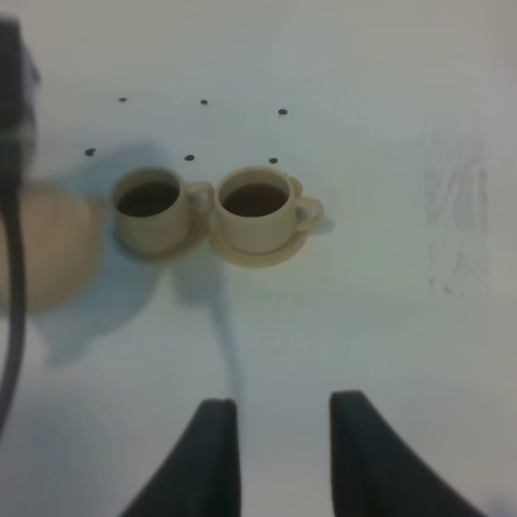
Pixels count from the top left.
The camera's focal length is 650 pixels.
1. In gripper-forward terms, how far away is the tea from the tips, in mm? Just the number.
307
